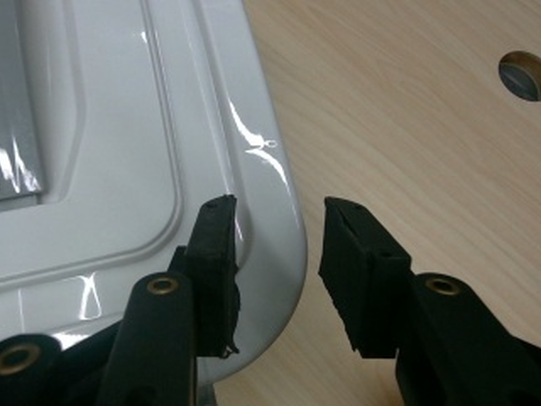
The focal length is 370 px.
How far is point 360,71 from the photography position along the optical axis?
0.30 m

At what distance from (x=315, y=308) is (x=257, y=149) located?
0.14 metres

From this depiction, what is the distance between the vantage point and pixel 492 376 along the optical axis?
0.05 metres

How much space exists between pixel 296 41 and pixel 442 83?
122 mm

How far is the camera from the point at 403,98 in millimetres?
294

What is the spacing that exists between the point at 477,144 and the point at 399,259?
26.0cm

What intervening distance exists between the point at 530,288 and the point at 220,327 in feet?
0.88

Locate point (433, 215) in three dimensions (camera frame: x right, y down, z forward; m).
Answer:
(0.115, 0.009, 0.268)

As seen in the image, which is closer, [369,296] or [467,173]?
[369,296]

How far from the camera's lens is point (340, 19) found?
0.31m

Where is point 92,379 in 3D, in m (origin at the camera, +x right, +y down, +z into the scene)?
(-0.029, 0.029, 0.058)

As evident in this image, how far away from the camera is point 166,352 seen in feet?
0.17

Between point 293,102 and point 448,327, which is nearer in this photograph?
point 448,327

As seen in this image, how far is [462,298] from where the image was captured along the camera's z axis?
6.8 cm

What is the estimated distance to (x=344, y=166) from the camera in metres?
0.27

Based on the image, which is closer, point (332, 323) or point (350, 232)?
point (350, 232)

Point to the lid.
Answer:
(100, 127)

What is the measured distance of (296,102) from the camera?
10.98 inches
